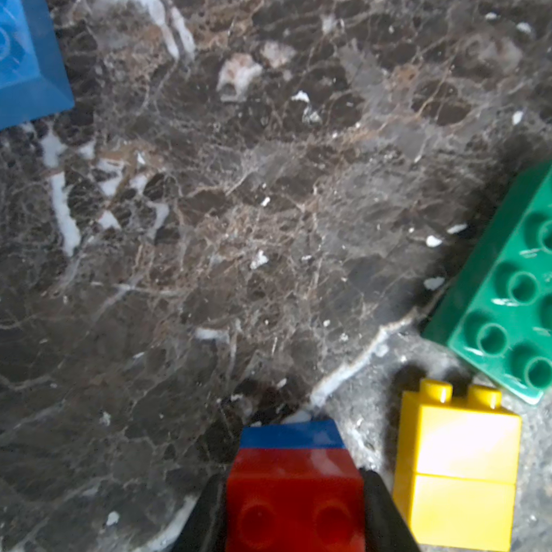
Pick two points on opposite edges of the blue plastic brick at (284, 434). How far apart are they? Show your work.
Physical size ≈ 3.0 cm
Edge pixels: (241, 435), (339, 434)
Size in pixels = √((339 - 241)² + (435 - 434)²) = 98 px
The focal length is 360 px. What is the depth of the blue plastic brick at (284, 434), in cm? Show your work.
Depth = focal length · physical size / size in pixels = 360 · 3.0 / 98 = 11.0 cm
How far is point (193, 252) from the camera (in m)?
0.12
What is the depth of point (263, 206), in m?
0.12
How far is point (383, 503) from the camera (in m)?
0.08
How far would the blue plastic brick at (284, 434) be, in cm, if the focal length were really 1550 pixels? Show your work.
Depth = focal length · physical size / size in pixels = 1550 · 3.0 / 98 = 47.4 cm
